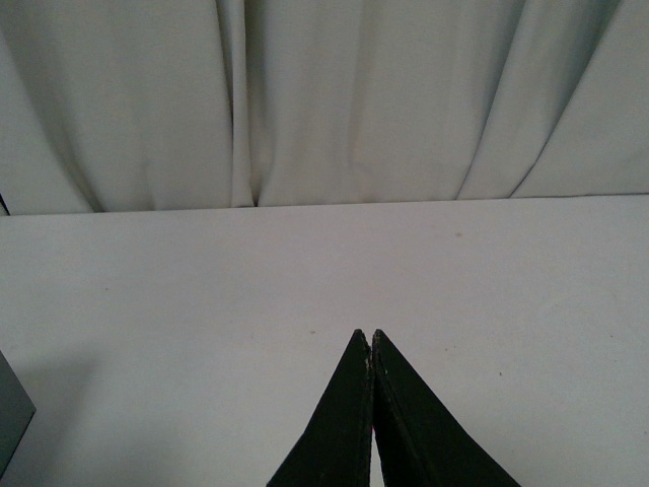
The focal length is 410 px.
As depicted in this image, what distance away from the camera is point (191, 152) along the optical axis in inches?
19.30

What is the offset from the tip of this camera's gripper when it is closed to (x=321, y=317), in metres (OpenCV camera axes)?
(-0.011, 0.042, 0.277)

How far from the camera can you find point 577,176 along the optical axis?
56.9cm

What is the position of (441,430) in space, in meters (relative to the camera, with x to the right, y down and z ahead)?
(0.019, 0.030, 0.066)

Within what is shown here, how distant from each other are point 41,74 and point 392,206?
1.445 feet

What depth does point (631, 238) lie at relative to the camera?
49.7 cm

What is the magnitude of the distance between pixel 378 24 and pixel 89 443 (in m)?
0.450

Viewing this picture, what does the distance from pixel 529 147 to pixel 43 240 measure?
2.059ft

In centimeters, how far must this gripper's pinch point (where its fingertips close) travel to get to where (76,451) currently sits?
25.9

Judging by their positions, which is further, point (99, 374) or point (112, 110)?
point (112, 110)

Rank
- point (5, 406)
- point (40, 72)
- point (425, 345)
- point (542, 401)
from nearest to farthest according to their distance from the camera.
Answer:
point (5, 406) → point (542, 401) → point (425, 345) → point (40, 72)

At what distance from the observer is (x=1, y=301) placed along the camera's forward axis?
390 mm

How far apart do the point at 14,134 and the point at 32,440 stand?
351 millimetres

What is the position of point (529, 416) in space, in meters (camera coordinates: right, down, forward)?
(0.147, 0.121, 0.288)

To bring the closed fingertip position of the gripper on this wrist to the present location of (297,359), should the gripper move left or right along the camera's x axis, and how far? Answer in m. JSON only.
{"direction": "left", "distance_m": 0.030}

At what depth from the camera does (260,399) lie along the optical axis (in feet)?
0.980

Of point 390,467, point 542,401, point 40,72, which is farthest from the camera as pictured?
point 40,72

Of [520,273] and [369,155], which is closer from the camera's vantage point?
[520,273]

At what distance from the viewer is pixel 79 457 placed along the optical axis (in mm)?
258

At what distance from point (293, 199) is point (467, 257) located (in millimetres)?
243

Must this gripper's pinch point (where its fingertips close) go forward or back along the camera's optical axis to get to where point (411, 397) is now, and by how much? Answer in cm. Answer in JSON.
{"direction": "back", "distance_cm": 2.7}

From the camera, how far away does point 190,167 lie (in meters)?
0.506

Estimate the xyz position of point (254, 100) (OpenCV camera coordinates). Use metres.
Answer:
(-0.082, -0.170, 0.465)

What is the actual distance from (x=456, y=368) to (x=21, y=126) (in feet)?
1.688

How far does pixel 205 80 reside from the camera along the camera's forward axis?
43.3cm

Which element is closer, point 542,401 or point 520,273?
point 542,401

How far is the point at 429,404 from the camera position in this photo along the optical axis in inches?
2.86
